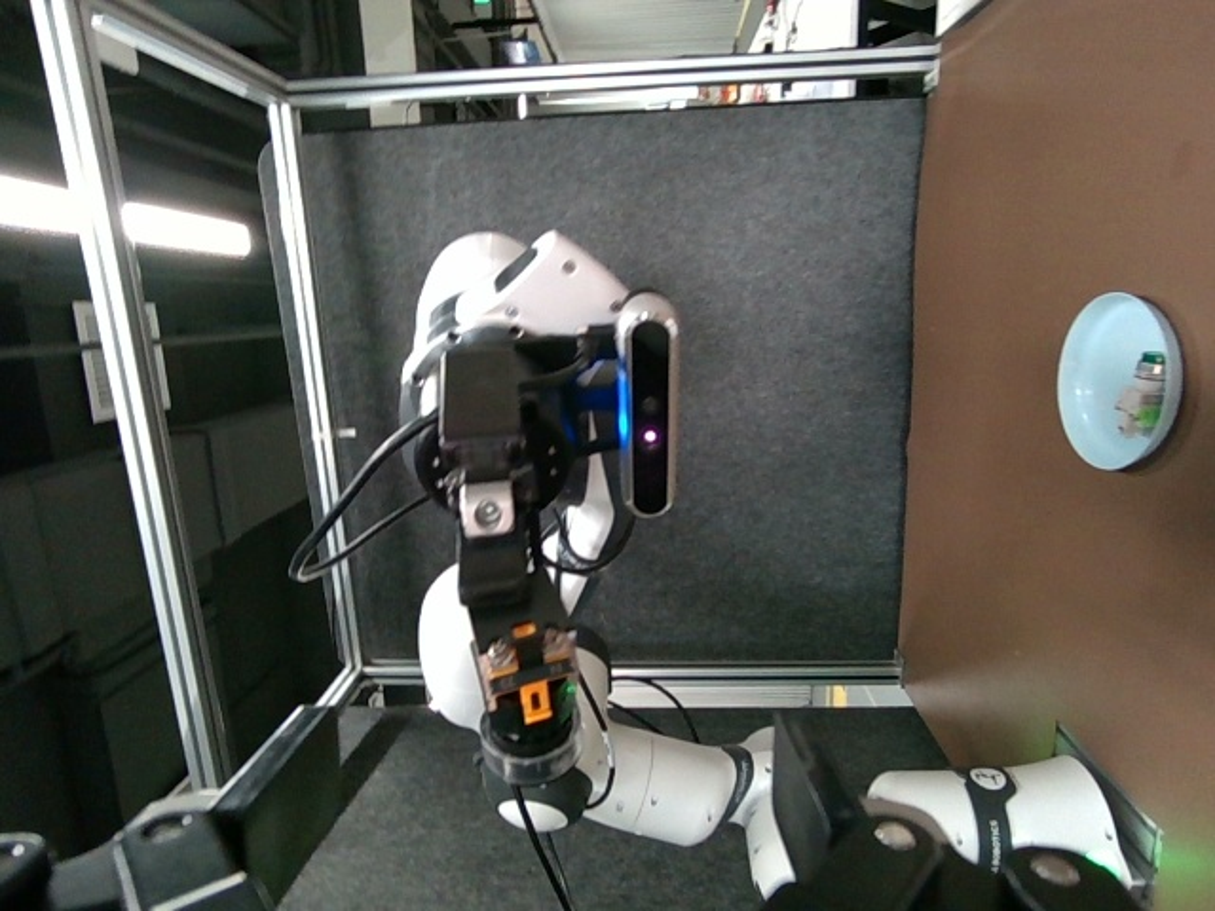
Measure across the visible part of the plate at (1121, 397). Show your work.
True size ≈ 18.1 cm
Edges: (1120, 293), (1120, 467)
Size in the image = 467 - 293 = 174 px
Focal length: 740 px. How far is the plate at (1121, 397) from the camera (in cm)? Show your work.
Depth = focal length × true size / size in the image = 740 × 18.1 / 174 = 77.0 cm
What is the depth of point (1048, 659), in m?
0.943
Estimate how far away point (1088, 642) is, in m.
0.850
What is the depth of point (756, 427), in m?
1.525
